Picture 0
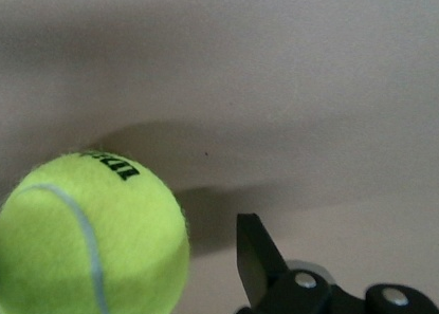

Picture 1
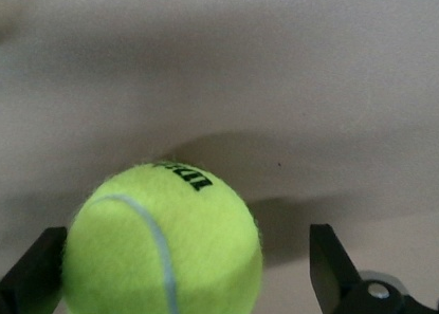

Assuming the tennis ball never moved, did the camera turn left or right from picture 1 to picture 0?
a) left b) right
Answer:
b)
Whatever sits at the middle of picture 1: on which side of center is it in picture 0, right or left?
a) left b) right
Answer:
a)
